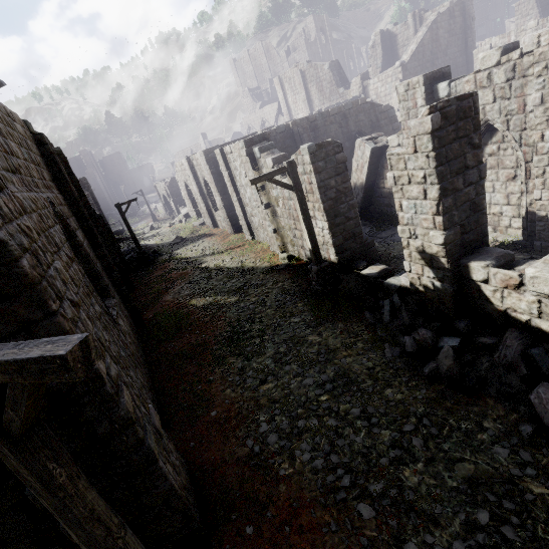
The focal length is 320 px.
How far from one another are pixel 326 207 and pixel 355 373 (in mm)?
5629

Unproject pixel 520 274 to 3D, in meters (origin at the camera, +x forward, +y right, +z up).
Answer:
(6.23, 4.58, 0.01)

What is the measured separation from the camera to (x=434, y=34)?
29826mm

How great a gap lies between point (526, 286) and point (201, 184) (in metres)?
24.6

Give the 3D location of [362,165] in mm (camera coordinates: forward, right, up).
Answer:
(15647, 4250, 5323)

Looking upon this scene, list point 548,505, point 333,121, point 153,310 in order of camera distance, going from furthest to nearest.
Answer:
point 333,121 > point 153,310 > point 548,505

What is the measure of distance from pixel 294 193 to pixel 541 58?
695 cm

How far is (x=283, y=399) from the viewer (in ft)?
24.2

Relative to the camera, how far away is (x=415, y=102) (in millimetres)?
11835

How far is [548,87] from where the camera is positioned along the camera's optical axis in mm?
8381

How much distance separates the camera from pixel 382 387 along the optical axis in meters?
7.15

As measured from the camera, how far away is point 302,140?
20266 mm

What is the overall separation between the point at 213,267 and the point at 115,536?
1543cm

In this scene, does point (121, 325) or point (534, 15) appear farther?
point (534, 15)

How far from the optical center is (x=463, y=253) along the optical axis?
23.9ft

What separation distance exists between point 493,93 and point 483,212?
17.2ft

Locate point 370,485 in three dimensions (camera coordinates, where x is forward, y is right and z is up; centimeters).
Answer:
(538, 155, -341)

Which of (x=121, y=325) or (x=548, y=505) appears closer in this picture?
(x=548, y=505)

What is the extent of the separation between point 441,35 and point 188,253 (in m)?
31.1

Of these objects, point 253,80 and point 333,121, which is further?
point 253,80

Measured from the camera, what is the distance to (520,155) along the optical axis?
9.99 meters

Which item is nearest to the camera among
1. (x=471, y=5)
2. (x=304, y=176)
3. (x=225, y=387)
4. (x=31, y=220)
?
(x=31, y=220)

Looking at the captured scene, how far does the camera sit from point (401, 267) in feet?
39.3
